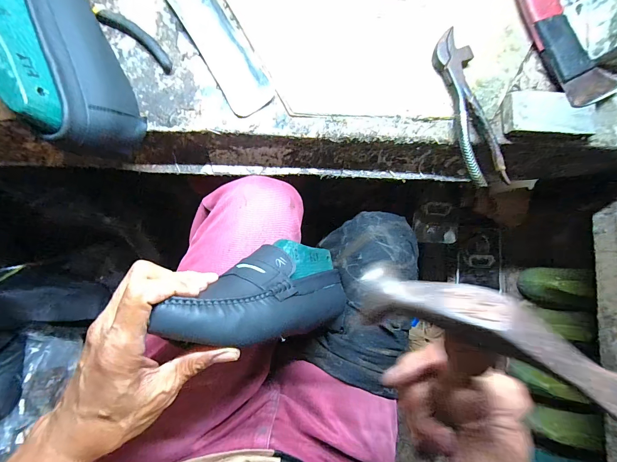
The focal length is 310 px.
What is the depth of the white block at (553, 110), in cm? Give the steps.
Endpoints: (501, 111), (594, 113)
Real size ≈ 11.2 cm
Size in the image = √((594 − 501)² + (113 − 111)²) = 93 px
Depth = focal length × real size / size in the image = 310 × 11.2 / 93 = 37.3 cm
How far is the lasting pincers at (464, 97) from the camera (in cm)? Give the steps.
Endpoints: (451, 26), (502, 181)
Real size ≈ 19.2 cm
Size in the image = √((502 − 451)² + (181 − 26)²) = 163 px
Depth = focal length × real size / size in the image = 310 × 19.2 / 163 = 36.5 cm
